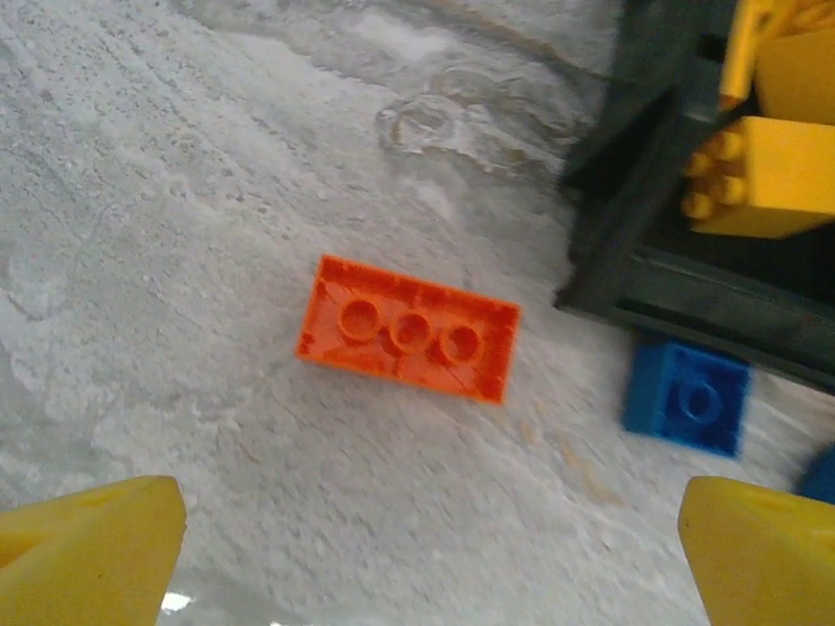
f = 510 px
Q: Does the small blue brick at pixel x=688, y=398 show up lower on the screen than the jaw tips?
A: no
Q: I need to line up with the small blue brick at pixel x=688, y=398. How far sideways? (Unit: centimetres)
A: 8.6 cm right
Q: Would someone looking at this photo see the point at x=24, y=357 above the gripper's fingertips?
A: yes
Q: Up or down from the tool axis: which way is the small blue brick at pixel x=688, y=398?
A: down
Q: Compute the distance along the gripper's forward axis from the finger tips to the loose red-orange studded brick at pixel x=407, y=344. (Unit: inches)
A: about 2.7 in
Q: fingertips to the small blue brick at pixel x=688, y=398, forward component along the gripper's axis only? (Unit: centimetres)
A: about 7.3 cm
